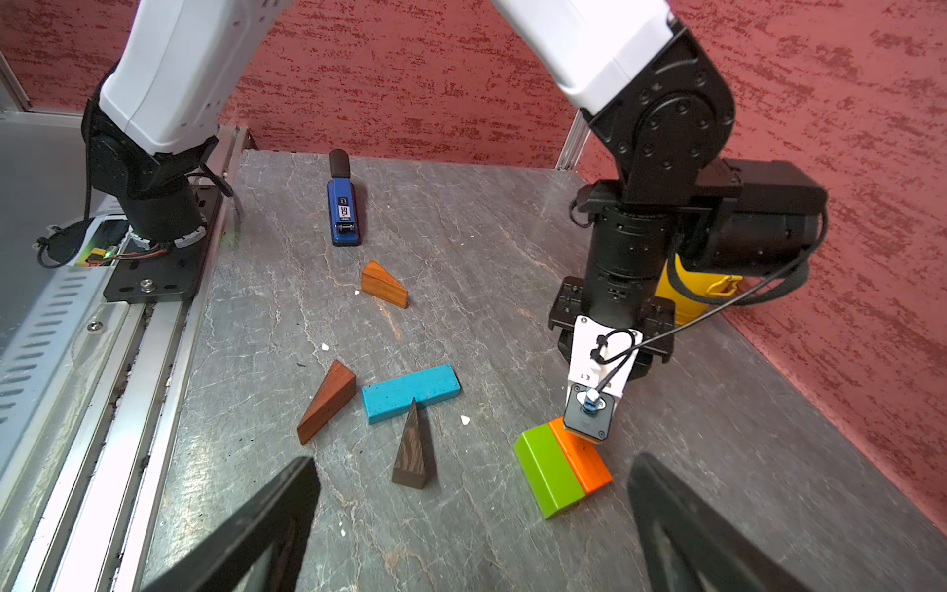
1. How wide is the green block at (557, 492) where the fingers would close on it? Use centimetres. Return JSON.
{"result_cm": 3.7}
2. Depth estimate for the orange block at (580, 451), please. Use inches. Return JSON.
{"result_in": 11.6}
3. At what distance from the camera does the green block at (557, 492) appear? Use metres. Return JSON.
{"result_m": 0.268}
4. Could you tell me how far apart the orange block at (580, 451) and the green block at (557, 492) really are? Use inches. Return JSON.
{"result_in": 1.7}
